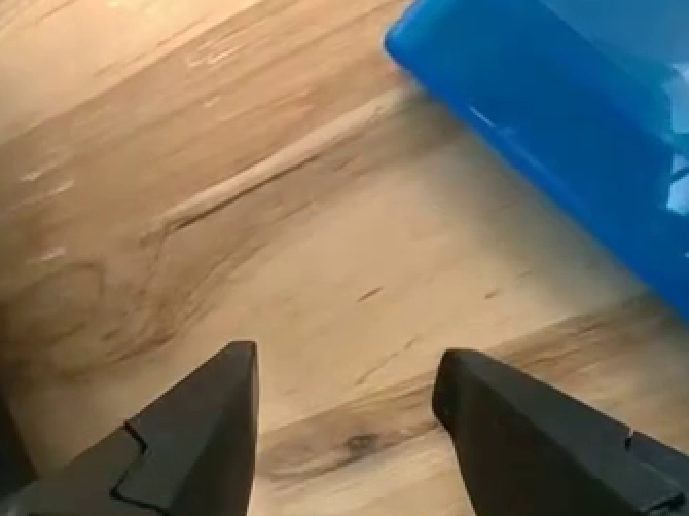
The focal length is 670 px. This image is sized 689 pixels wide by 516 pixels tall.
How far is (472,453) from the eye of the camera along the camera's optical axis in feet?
0.322

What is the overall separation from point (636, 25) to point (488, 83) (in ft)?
0.070

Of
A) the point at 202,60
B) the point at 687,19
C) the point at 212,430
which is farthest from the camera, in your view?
the point at 202,60

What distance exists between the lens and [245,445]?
88mm

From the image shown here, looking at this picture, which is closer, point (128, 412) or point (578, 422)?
point (578, 422)

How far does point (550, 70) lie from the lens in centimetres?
9.7

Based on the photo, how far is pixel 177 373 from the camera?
4.77 inches

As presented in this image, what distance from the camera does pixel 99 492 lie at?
0.059m

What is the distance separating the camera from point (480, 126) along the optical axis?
10.0 cm

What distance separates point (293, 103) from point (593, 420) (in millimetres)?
67

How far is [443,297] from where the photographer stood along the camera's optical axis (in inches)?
4.25

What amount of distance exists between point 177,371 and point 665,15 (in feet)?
0.317

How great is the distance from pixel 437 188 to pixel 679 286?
38mm

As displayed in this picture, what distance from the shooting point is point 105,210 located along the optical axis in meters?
0.122

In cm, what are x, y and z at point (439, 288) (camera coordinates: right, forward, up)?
(1.5, 10.8, -0.5)

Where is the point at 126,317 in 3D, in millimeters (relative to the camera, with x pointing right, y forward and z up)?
(-41, 123, -11)

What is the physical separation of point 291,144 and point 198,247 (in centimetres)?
2.5

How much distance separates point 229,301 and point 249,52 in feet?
0.141

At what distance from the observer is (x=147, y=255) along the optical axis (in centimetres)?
12.0

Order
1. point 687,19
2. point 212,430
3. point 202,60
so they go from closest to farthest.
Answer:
1. point 212,430
2. point 687,19
3. point 202,60

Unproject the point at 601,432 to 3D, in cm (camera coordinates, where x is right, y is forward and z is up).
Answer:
(2.9, 7.5, -1.9)

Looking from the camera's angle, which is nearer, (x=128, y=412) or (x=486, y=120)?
(x=486, y=120)

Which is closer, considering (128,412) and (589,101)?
(589,101)
